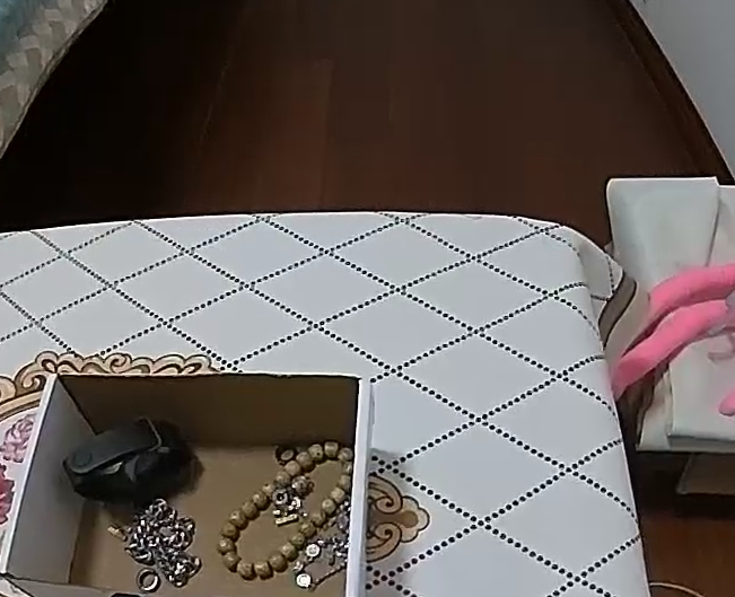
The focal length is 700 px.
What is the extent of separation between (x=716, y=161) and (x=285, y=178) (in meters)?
0.790

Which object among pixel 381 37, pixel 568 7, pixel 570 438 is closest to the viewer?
pixel 570 438

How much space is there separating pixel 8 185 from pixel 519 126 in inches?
40.43

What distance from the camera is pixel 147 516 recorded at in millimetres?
366

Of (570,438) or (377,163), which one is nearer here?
(570,438)

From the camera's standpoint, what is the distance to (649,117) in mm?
1373

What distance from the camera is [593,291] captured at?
1.731ft

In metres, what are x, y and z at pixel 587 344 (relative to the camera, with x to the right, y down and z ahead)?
(0.144, 0.029, 0.442)

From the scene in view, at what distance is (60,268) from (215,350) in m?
0.161

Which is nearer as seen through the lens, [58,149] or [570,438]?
[570,438]

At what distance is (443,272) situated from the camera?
48.6cm

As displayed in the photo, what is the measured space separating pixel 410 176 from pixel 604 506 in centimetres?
93.0

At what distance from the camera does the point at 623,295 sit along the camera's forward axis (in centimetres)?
56.1

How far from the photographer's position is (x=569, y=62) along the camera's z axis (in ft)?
4.931

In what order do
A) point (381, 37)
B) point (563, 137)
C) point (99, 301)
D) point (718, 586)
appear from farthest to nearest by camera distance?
point (381, 37)
point (563, 137)
point (718, 586)
point (99, 301)

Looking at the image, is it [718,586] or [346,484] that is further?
[718,586]

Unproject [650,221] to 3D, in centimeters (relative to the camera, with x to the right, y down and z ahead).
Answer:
(36.7, -10.9, 86.0)

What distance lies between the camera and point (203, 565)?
1.156 feet

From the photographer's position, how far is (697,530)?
0.774m

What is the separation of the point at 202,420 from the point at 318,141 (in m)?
0.989

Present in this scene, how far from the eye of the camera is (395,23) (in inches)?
63.55

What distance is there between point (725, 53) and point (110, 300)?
3.717 feet

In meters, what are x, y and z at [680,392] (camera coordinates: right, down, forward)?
(0.335, 0.095, 0.691)
